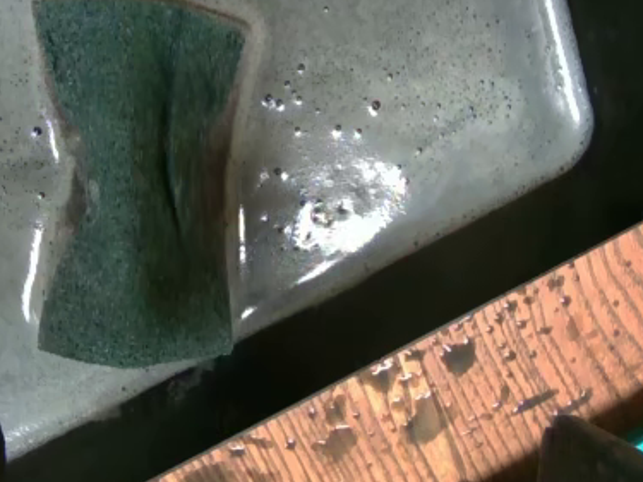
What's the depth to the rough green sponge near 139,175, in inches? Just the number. 5.1
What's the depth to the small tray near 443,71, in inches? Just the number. 6.8
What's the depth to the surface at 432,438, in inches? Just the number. 8.6
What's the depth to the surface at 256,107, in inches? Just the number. 6.3
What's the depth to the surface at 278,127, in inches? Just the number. 6.4
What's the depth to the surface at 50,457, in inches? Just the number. 6.3
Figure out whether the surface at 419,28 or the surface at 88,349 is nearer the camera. surface at 88,349
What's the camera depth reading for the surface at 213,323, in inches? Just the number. 5.9
